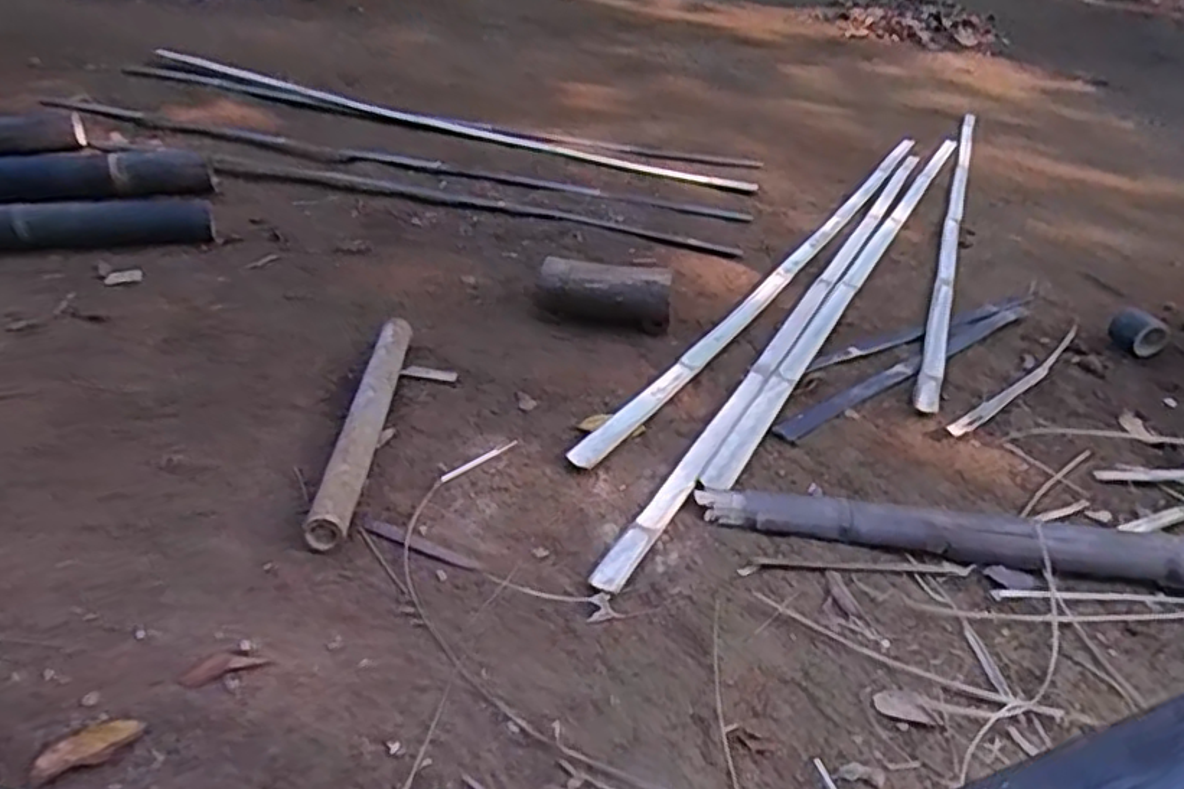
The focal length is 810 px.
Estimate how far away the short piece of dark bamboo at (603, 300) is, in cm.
177.8
